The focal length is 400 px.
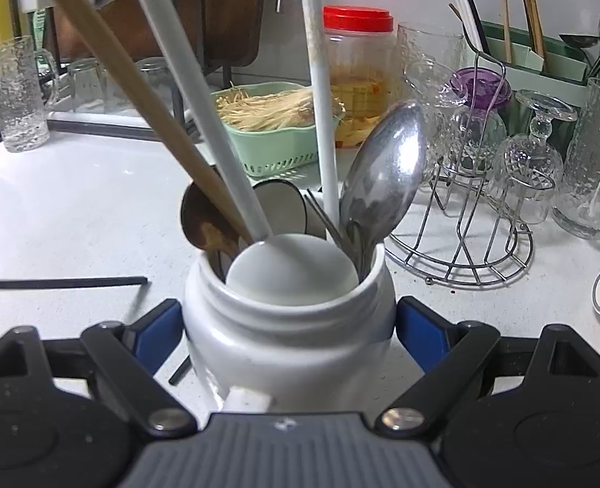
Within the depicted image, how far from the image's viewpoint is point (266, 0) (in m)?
0.455

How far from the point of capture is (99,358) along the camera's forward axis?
0.236 ft

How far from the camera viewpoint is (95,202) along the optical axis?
36.9cm

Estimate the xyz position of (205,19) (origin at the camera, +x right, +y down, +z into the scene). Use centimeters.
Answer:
(-12.2, -29.2, 45.0)

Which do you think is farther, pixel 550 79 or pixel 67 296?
pixel 550 79

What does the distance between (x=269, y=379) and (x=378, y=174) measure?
0.074 meters

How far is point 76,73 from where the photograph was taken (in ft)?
1.644

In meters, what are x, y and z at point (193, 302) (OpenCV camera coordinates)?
(-0.033, 0.018, 0.119)

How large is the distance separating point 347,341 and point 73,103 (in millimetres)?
602

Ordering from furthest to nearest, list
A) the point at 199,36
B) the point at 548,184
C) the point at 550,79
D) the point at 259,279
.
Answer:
the point at 199,36 → the point at 550,79 → the point at 548,184 → the point at 259,279

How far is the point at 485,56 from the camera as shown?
0.353 meters

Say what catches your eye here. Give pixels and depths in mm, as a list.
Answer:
- white mug (286, 338): 106 mm

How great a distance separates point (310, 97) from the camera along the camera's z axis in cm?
35.6

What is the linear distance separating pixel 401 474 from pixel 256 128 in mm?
388

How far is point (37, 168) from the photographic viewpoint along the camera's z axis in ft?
1.375

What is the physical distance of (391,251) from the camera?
329 mm

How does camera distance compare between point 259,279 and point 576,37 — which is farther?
point 576,37

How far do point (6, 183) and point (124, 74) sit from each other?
0.458m
